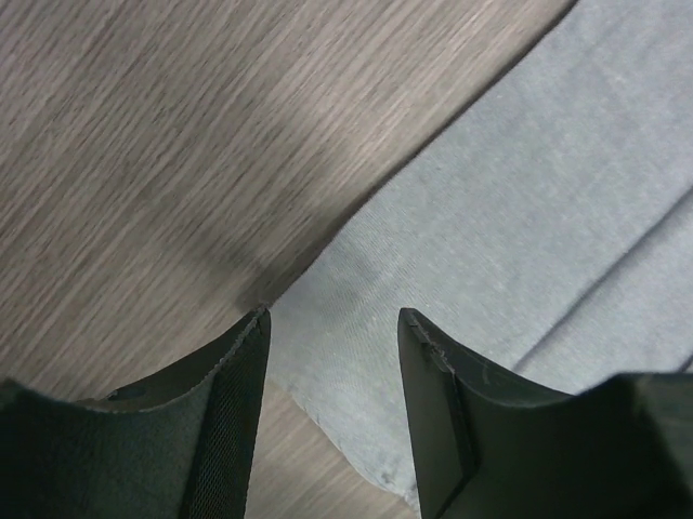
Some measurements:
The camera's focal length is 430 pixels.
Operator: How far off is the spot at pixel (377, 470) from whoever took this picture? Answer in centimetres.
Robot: 21.4 centimetres.
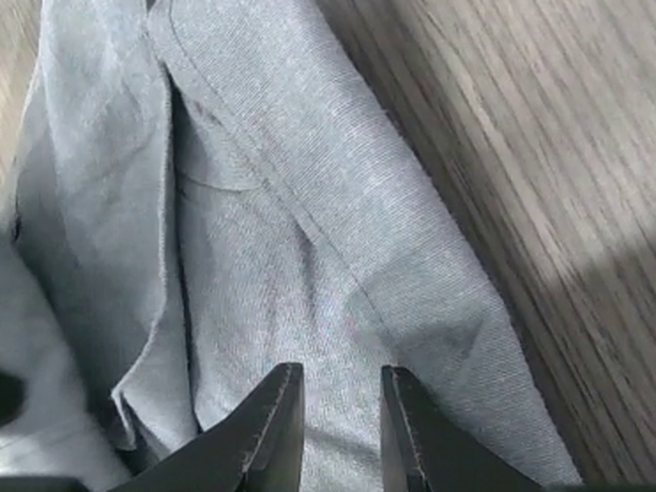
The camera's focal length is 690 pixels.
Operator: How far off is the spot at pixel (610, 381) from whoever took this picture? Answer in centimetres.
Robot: 10.9 centimetres.
